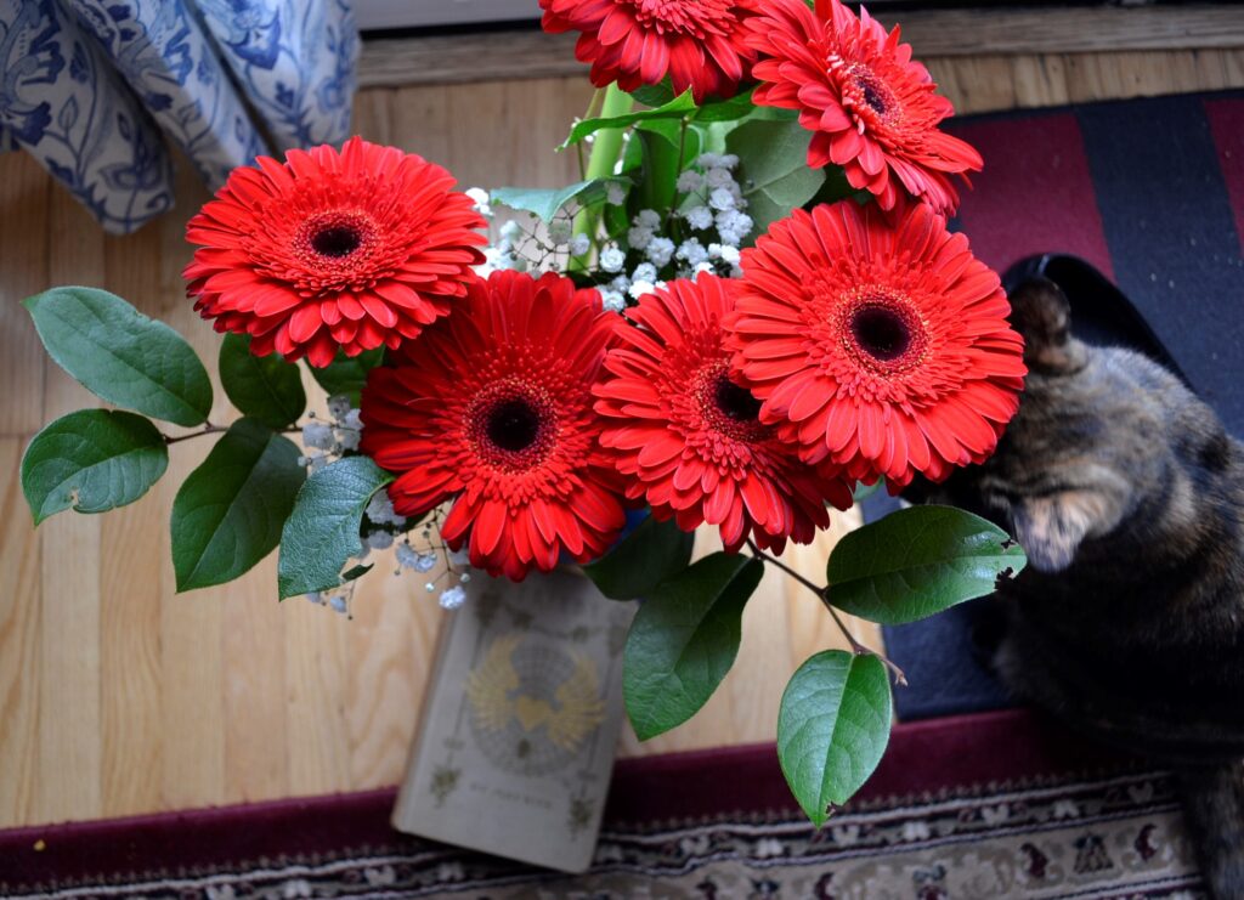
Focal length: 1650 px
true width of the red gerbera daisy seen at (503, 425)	0.117 m
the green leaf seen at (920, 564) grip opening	0.044 m
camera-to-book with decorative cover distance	0.978 m
